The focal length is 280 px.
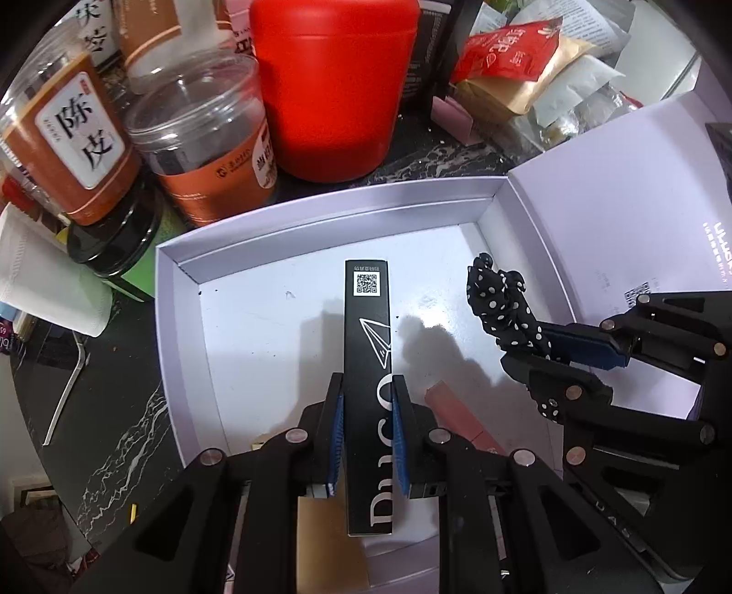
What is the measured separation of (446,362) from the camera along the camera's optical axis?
0.173 metres

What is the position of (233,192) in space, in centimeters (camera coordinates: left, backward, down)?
(8.0, -14.8, -7.1)

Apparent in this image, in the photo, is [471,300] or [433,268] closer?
[471,300]

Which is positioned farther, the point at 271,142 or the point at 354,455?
the point at 271,142

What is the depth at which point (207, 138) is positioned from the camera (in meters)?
0.106

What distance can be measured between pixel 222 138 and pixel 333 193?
69 millimetres

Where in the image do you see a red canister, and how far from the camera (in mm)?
(333, 87), 119 mm

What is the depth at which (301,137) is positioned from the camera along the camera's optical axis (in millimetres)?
156

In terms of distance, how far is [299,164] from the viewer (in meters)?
0.182

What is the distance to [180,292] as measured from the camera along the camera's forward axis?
0.138m

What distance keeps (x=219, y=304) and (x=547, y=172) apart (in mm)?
230

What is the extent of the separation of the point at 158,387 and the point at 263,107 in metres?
0.196

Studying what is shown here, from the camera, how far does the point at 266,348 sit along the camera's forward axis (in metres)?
0.164

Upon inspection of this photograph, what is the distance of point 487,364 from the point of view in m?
0.175

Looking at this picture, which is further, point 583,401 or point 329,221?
point 329,221

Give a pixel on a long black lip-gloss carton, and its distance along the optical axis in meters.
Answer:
(368, 365), 0.104 meters

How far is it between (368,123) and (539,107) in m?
0.181

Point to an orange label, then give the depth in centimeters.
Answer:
(212,187), 13.4 centimeters

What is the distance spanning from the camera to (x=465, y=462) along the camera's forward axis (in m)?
0.065

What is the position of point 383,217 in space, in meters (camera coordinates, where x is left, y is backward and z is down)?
(-0.012, -0.168, -0.057)
